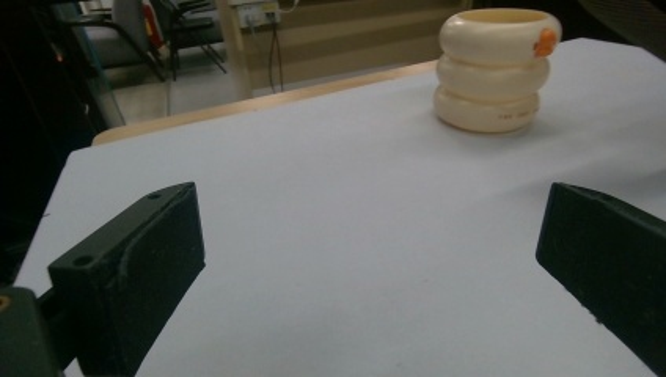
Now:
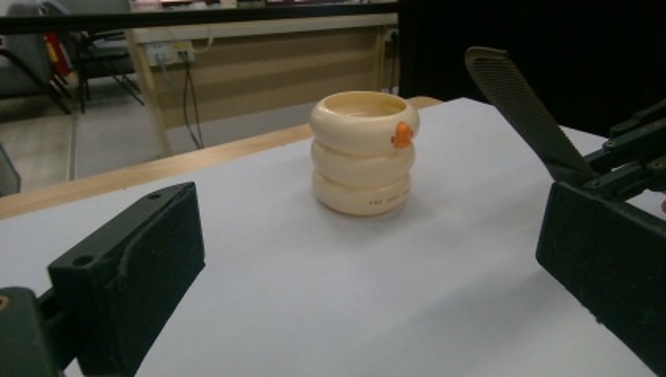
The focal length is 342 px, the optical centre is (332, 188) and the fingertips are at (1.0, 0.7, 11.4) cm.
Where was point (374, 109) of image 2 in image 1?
[513, 19]
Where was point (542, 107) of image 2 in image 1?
out of view
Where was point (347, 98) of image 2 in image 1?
[481, 13]
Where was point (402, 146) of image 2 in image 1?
[544, 55]
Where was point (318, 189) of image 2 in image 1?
[440, 109]
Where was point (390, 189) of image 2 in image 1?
[521, 104]
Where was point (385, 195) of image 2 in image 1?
[516, 110]
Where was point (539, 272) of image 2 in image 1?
out of view
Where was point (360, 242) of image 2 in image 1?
[486, 154]
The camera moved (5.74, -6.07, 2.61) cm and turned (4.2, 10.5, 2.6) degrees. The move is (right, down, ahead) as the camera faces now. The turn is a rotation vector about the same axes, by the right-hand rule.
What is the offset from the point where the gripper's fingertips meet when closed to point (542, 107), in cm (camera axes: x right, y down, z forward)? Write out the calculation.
In image 1: out of view, so can't triangulate
Depth: about 19.5 cm
Right of the camera: about 12.1 cm
Down from the camera: about -4.7 cm
From the fingertips = (right, down, depth) - fingertips = (12.1, -4.7, 19.5) - (1.0, 0.7, 11.4) = (11.1, -5.4, 8.1) cm
Between the fingers? no
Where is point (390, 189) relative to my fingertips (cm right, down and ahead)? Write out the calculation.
In image 1: (521, 104)
Lens distortion: small
With the camera's turn undone = (521, 104) rotated by (-4.2, -10.5, -2.6) degrees = (441, 129)
Shift in y = 129 - 189 = -60 px
Pixels from centre = 129 - 188 = -59 px
Depth = (focal length * move down - pixels from centre * move ahead) / shift = (342 * (-6.07) - (-59) * 2.61) / (-60) = (-2075.94 - (-153.99)) / (-60) = -1921.95 / (-60) = 32.0 cm
Right of the camera = (x - centre x) * depth / focal length = (390 - 332) * 32.0 / 342 = 5.4 cm
Down from the camera = (y - centre y) * depth / focal length = (189 - 188) * 32.0 / 342 = 0.1 cm
From the fingertips = (right, down, depth) - fingertips = (5.4, 0.1, 32.0) - (1.0, 0.7, 11.4) = (4.4, -0.6, 20.6) cm
Between the fingers? no
